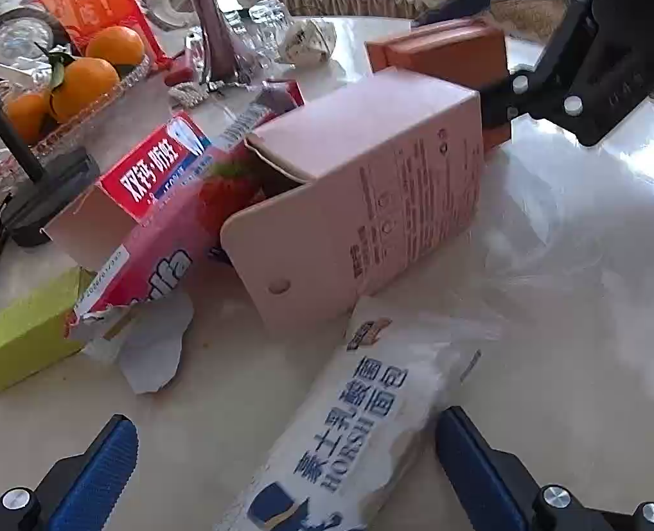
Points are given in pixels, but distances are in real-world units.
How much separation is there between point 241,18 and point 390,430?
0.475 m

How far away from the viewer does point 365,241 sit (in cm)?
13.0

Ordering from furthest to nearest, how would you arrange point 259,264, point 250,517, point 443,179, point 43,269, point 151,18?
point 151,18
point 43,269
point 443,179
point 259,264
point 250,517

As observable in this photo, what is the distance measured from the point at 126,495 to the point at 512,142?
0.843ft

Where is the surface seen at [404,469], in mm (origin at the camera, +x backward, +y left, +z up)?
(-102, -24, -58)

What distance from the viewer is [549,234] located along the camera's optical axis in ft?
0.514

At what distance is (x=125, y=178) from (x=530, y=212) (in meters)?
0.179

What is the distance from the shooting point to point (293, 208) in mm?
107

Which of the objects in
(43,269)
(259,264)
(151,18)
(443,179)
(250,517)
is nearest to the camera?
(250,517)

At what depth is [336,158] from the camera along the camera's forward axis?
10.9 cm

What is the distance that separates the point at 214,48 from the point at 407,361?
0.344 m

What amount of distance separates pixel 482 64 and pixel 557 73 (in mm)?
46

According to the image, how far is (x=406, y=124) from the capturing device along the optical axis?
0.378 feet

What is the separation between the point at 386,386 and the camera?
11.0cm

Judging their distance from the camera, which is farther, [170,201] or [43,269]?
[43,269]

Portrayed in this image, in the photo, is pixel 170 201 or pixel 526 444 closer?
pixel 526 444

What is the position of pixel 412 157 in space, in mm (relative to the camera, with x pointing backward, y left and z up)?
(-120, -27, 34)

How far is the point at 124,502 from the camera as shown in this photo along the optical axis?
11.0cm

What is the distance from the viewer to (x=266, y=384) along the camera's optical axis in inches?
5.31

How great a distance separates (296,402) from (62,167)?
298 mm

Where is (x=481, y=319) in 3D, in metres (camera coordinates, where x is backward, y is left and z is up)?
(-0.136, -0.057, -0.018)

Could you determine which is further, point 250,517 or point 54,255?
point 54,255

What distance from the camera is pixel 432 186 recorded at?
0.438ft
